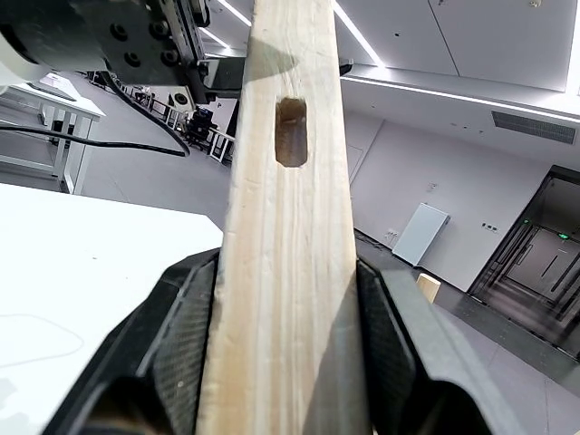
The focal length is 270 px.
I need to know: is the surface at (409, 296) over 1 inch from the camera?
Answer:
yes
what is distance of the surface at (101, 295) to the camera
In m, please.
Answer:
approx. 0.394 metres
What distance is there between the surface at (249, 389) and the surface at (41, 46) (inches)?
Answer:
approx. 6.4 inches
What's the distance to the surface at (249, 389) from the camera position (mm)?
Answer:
approx. 65 millimetres
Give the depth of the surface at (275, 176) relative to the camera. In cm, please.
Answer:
approx. 9.0 centimetres
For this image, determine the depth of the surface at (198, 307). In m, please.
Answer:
approx. 0.069 metres
